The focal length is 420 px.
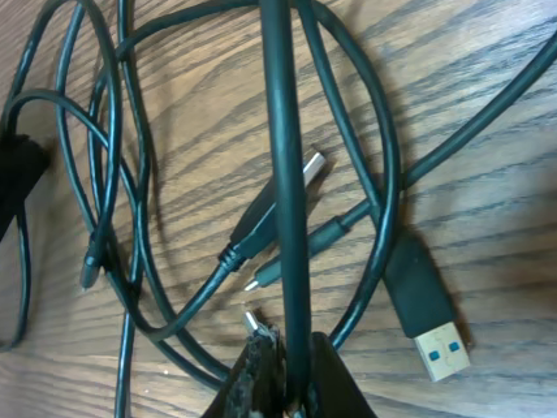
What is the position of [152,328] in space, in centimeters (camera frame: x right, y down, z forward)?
(-5.3, 5.1, 18.3)

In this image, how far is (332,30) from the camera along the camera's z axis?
127mm

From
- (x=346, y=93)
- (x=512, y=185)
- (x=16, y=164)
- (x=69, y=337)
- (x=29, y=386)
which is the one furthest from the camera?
(x=29, y=386)

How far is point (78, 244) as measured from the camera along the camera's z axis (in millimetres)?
230

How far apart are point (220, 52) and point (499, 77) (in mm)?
100

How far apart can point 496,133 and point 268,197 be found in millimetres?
71

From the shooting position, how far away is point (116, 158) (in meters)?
0.179

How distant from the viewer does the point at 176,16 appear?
0.549 feet

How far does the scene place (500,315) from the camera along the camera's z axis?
11.0 centimetres

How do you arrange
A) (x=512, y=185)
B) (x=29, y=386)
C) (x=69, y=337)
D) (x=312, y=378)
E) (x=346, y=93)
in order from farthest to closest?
(x=29, y=386) > (x=69, y=337) > (x=346, y=93) > (x=512, y=185) > (x=312, y=378)

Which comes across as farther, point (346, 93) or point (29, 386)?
point (29, 386)

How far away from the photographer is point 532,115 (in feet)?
0.334

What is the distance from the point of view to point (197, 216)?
17.5cm

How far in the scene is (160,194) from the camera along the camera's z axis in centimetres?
18.8

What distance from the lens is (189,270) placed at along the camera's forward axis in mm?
180

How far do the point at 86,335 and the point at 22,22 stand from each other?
0.603 ft

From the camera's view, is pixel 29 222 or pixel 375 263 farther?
pixel 29 222

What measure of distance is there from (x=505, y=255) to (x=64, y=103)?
187mm

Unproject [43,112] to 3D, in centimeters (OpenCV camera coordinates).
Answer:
(-13.2, -5.4, 24.2)

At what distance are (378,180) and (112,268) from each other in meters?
0.133

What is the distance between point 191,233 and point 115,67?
7.6 centimetres

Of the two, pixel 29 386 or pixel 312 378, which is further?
pixel 29 386

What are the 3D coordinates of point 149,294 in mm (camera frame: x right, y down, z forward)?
(-59, 39, 197)
